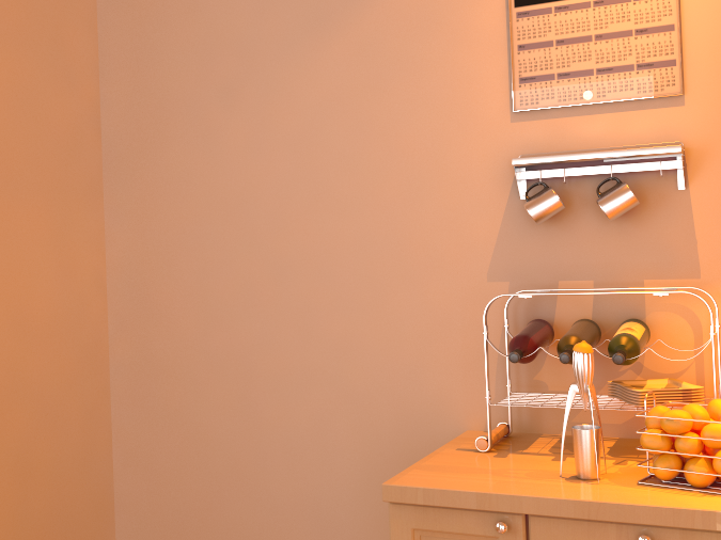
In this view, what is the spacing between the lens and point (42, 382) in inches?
109

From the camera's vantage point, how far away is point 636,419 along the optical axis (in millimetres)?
2420

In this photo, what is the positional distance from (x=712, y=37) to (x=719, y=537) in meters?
1.19

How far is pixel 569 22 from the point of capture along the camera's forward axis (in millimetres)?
2445

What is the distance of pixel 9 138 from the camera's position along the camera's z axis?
2.66m

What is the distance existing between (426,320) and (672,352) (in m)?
0.63

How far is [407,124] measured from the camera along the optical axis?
8.63 ft

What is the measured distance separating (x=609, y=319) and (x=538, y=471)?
1.70ft

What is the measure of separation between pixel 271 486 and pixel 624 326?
3.79 ft

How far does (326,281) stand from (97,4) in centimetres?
122

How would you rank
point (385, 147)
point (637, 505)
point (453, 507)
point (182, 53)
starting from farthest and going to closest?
point (182, 53) → point (385, 147) → point (453, 507) → point (637, 505)

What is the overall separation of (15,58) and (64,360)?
3.01ft

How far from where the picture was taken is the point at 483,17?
254cm

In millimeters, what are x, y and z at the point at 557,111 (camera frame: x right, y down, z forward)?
(506, -410, 2469)

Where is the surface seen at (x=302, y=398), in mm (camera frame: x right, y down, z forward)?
(-170, 377, 2783)

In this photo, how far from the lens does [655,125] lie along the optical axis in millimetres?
2376

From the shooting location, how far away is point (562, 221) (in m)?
2.47

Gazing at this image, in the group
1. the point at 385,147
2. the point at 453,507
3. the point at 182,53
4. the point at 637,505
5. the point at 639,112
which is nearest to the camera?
the point at 637,505

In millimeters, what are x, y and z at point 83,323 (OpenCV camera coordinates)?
(-872, 170, 2945)

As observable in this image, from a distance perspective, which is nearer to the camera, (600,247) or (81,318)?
(600,247)

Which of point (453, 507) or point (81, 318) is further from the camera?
point (81, 318)

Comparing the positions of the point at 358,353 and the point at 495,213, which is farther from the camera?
the point at 358,353

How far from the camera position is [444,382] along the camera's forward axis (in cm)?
261
